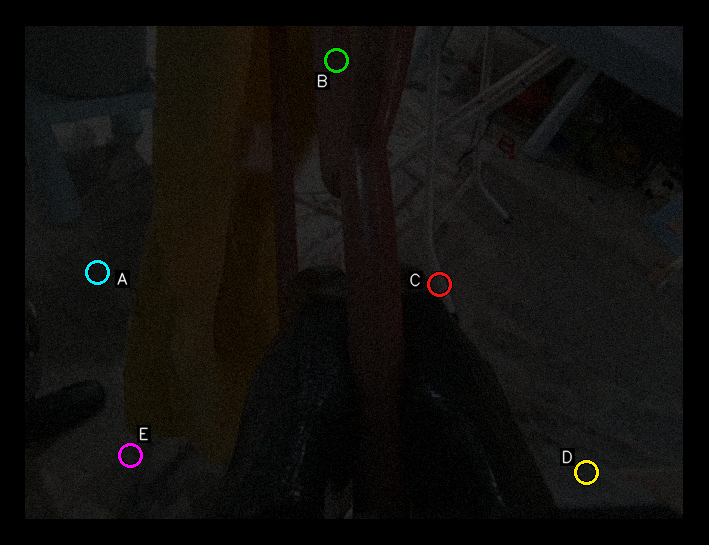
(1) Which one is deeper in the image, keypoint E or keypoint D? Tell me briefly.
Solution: I'd go with keypoint D.
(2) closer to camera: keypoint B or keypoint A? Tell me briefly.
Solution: It looks like keypoint B is nearer.
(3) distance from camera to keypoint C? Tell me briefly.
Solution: Roughly 111.7 cm from the viewpoint.
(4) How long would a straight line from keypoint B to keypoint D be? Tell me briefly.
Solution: Estimated: 115.5 cm.
